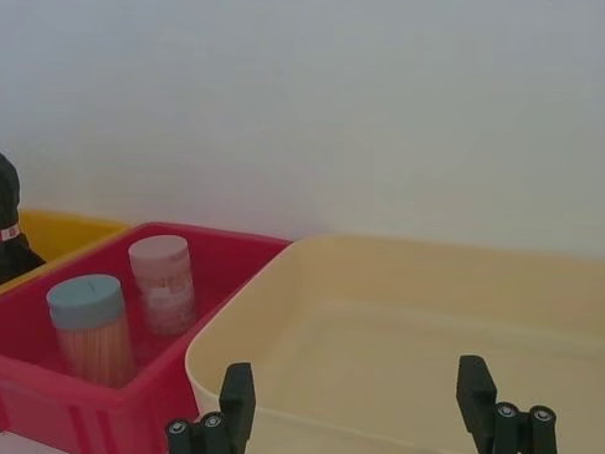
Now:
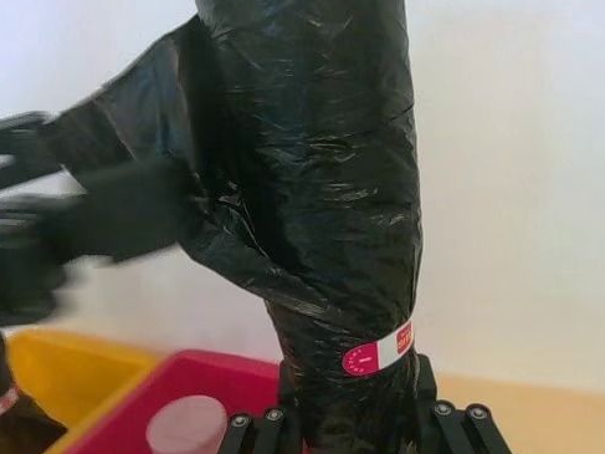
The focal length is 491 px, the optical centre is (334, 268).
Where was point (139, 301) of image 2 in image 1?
[120, 181]
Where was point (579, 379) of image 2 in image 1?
[441, 235]
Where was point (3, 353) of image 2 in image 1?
[16, 189]
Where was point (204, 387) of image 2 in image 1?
hidden
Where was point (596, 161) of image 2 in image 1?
[449, 70]
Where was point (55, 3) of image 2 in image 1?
out of view
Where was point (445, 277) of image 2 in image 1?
[353, 156]
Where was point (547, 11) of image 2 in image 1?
out of view
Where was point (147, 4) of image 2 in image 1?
out of view
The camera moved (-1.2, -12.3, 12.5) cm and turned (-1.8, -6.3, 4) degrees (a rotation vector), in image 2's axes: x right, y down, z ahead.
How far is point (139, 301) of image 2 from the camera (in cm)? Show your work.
Match in image 1: (120, 181)
Lens distortion: small
With the camera's turn undone = (120, 181) rotated by (1.8, 6.3, -4) degrees = (175, 182)
Disparity in y = 182 − 301 = -119 px
Pixels from centre = 182 − 268 = -86 px
Depth = (focal length × move down − pixels from centre × move ahead) ÷ disparity = (491 × (-12.3) − (-86) × 12.5) ÷ (-119) = (-6039.3 − (-1075)) ÷ (-119) = -4964.3 ÷ (-119) = 41.7 cm
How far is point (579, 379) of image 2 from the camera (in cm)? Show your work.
Match in image 1: (441, 235)
Lens distortion: small
With the camera's turn undone = (441, 235) rotated by (1.8, 6.3, -4) degrees = (496, 209)
Disparity in y = 209 − 379 = -170 px
Pixels from centre = 209 − 268 = -59 px
Depth = (focal length × move down − pixels from centre × move ahead) ÷ disparity = (491 × (-12.3) − (-59) × 12.5) ÷ (-170) = (-6039.3 − (-737.5)) ÷ (-170) = -5301.8 ÷ (-170) = 31.2 cm
